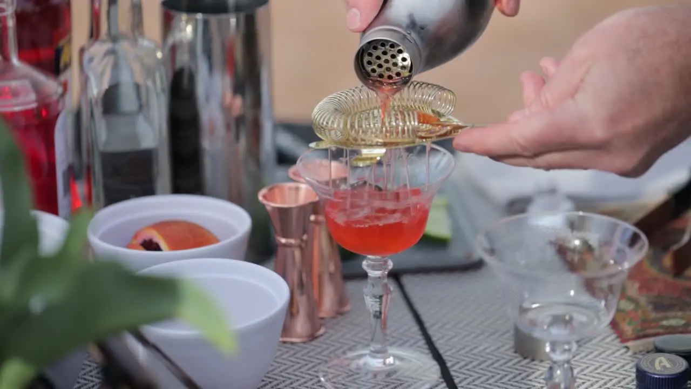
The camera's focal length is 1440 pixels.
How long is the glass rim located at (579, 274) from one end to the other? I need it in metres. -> Approx. 0.095 metres.
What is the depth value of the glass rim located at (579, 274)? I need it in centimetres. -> Approx. 78.2 centimetres.
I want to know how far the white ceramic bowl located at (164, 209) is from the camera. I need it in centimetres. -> Approx. 90.7 centimetres.
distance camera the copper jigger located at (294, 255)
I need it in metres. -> Approx. 0.883 metres.
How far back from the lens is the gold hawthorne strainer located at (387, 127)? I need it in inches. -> Approx. 32.0 inches.
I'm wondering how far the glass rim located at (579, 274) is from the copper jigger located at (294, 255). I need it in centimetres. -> Approx. 18.8 centimetres.
